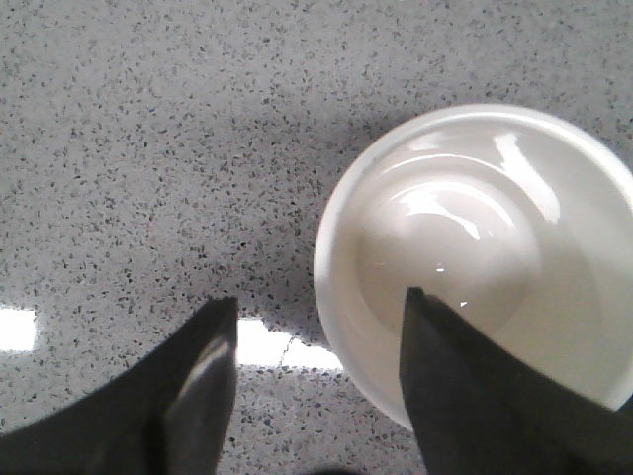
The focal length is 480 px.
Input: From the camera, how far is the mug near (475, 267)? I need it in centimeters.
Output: Approximately 21.4 cm.
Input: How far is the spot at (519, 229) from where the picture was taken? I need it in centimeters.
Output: Approximately 20.4 cm.
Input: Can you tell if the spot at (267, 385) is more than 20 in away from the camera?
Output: No.
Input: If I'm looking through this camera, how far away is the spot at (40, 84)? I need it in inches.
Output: 9.8 in or so.
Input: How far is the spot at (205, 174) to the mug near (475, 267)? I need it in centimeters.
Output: Somewhere around 13.2 cm.
